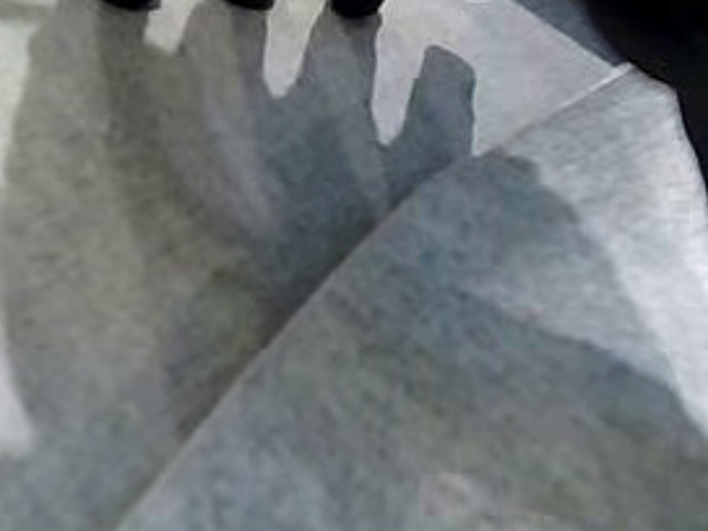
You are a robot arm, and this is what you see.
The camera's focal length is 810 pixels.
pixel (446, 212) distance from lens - 14.7 cm
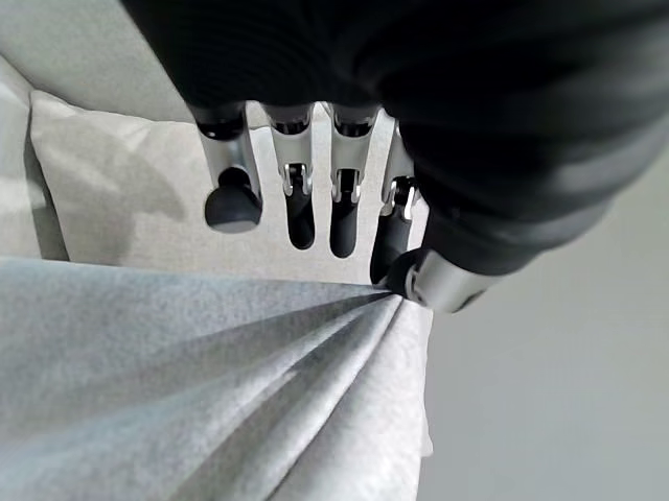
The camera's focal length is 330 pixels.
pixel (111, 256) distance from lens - 30.3 cm
